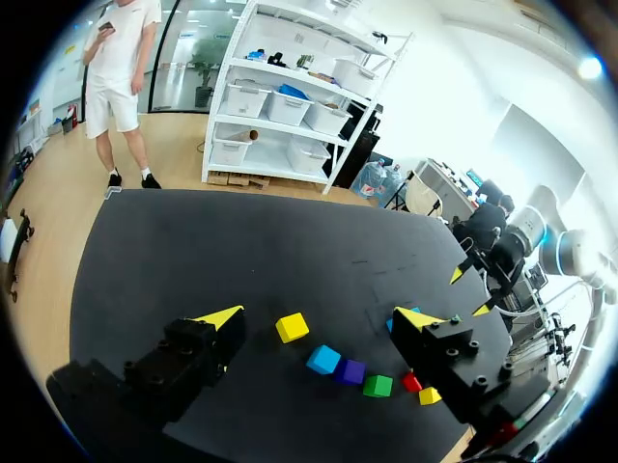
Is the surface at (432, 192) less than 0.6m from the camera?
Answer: no
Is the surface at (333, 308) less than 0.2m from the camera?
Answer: no
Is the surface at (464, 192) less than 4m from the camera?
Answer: yes
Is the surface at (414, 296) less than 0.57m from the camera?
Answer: yes
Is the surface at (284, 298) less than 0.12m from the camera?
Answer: no
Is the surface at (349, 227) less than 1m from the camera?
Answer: yes
